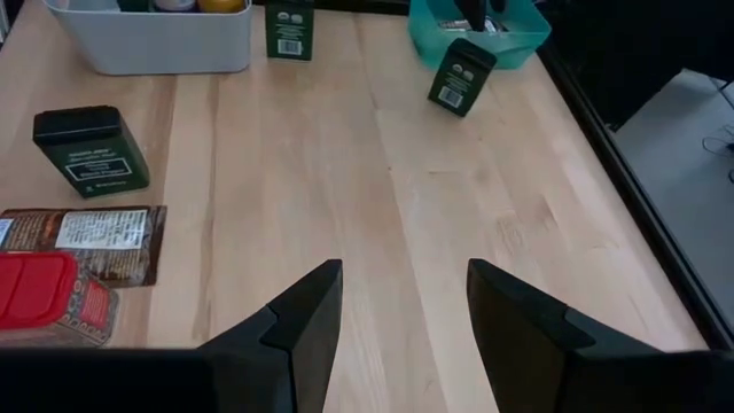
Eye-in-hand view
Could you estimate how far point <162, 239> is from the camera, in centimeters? 33.4 cm
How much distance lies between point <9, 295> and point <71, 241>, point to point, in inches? 3.9 in
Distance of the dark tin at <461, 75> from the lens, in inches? 17.6 in
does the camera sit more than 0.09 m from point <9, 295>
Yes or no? yes
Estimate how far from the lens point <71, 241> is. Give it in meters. 0.307 m
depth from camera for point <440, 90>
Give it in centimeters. 47.8 cm
